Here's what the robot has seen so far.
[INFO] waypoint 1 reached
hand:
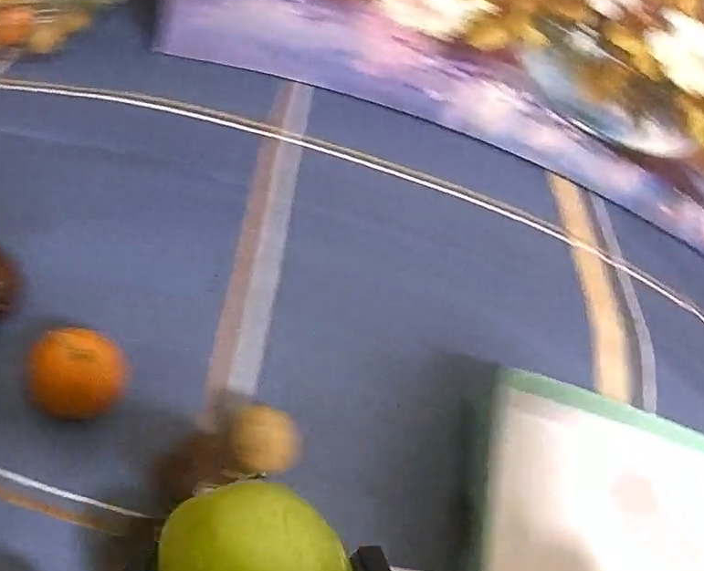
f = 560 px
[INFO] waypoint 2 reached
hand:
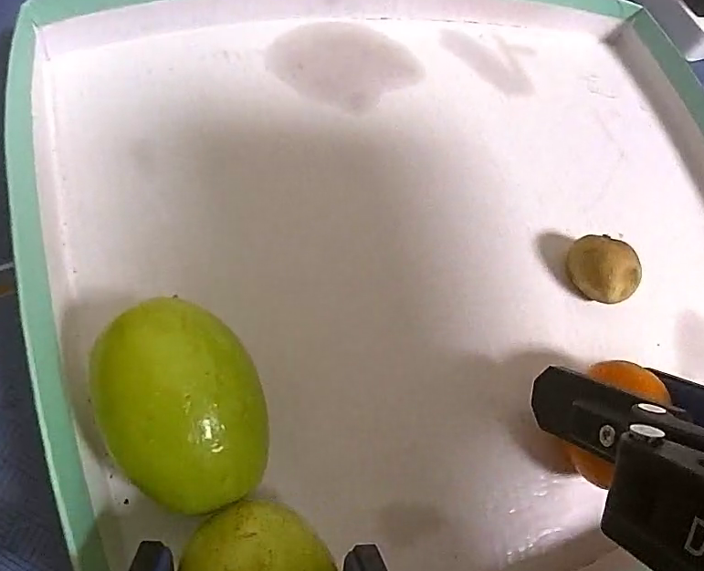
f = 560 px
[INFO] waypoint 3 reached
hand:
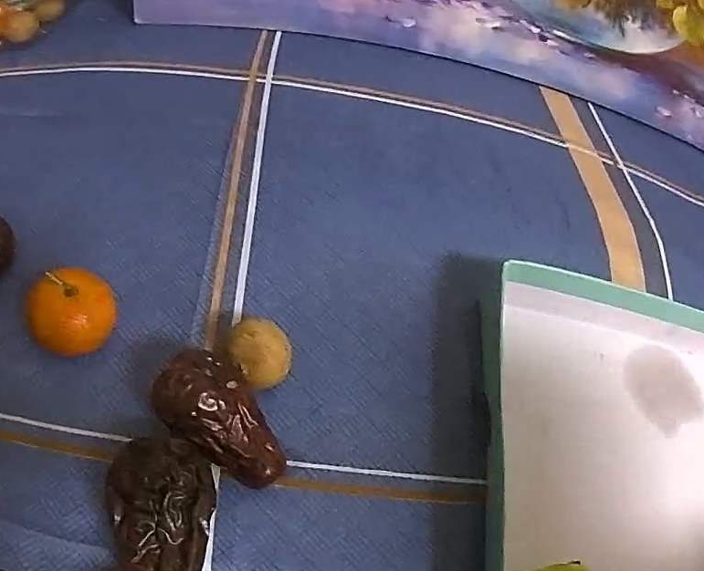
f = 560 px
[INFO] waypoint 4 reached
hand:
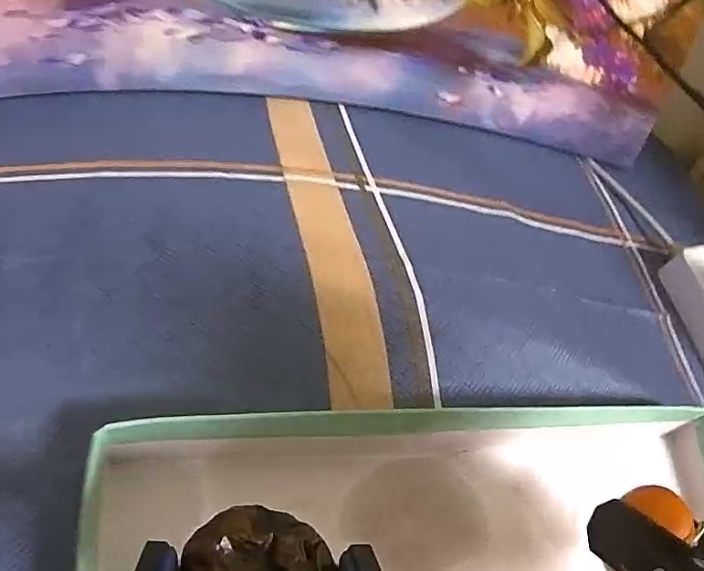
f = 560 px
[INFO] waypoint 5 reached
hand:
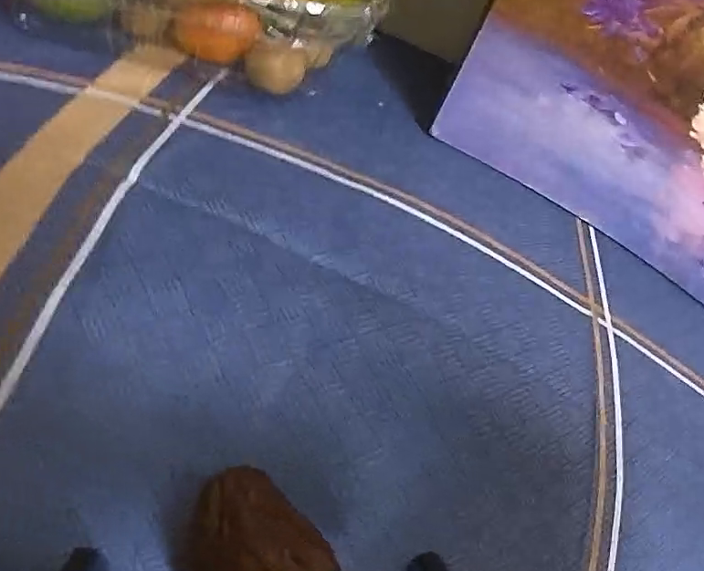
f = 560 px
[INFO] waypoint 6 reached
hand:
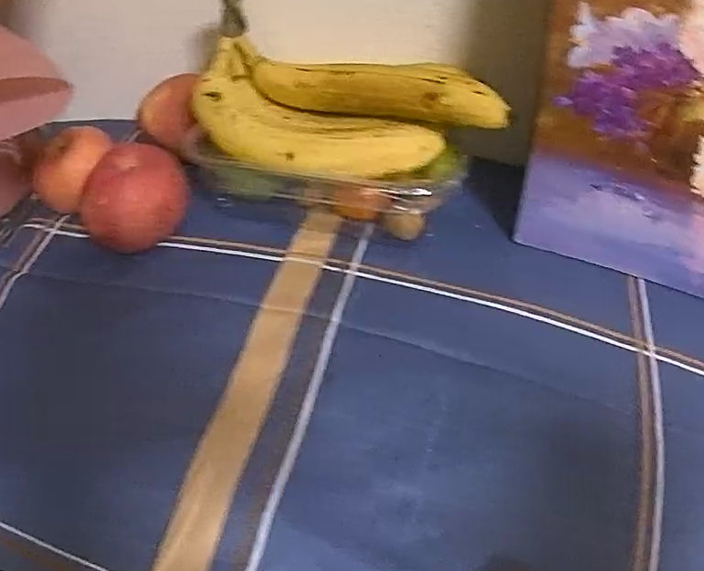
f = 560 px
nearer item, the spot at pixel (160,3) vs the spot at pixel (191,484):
spot at pixel (191,484)
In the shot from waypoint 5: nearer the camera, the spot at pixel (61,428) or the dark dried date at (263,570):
dark dried date at (263,570)
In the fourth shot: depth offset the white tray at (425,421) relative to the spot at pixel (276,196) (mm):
-67
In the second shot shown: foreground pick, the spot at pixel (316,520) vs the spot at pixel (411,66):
spot at pixel (316,520)
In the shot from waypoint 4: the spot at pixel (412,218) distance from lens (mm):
280
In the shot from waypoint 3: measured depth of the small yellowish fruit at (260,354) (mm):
201
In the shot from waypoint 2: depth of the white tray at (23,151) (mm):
135
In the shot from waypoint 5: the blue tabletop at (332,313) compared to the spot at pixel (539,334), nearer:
blue tabletop at (332,313)
